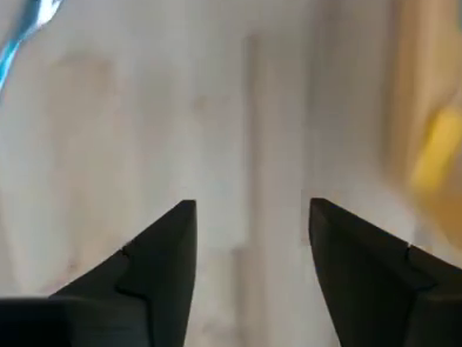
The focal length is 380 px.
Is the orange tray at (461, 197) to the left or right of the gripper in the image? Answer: Right
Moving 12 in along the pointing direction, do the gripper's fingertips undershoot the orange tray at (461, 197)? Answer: No
